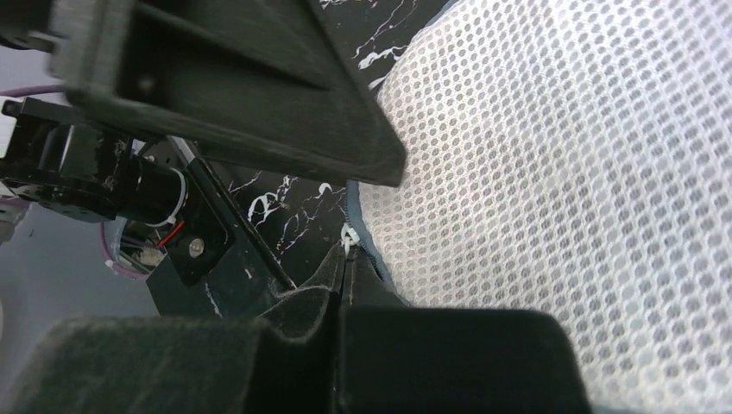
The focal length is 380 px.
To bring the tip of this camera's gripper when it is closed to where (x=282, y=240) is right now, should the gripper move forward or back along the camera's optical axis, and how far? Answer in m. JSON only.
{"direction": "forward", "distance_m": 0.180}

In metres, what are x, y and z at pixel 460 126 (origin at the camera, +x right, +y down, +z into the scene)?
(0.037, -0.033, 0.147)

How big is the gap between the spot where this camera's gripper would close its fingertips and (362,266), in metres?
0.033

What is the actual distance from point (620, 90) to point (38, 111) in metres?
0.364

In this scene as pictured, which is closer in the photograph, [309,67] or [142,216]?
[309,67]

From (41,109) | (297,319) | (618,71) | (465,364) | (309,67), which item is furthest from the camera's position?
(41,109)

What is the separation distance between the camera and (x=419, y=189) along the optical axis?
143 millimetres

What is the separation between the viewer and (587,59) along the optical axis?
13.0 cm

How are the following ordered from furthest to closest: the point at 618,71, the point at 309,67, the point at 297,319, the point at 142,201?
the point at 142,201, the point at 618,71, the point at 309,67, the point at 297,319

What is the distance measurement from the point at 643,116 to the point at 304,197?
10.20 inches

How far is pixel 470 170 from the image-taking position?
5.46 inches

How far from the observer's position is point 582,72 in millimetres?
130

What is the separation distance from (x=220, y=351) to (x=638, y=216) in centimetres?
12.1

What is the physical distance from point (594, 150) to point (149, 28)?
5.19 inches

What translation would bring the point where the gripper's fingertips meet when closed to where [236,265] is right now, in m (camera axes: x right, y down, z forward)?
(-0.113, 0.033, 0.200)

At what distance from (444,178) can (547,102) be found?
0.045 m

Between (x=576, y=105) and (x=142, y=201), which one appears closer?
(x=576, y=105)

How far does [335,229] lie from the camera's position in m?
0.309

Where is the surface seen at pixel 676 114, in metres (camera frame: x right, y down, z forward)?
(0.094, -0.029, 0.112)

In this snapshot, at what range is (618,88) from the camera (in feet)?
0.403

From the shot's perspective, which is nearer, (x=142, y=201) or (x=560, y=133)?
(x=560, y=133)

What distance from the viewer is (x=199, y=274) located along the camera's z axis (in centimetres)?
36.1

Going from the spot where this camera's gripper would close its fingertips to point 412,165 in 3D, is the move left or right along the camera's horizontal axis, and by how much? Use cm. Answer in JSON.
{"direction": "right", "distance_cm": 2.6}

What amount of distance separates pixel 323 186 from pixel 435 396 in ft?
0.992

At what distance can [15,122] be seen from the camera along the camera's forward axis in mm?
267

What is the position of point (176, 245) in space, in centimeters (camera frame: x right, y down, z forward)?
(-19.6, 3.6, 38.3)

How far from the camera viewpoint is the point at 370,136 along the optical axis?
111 millimetres
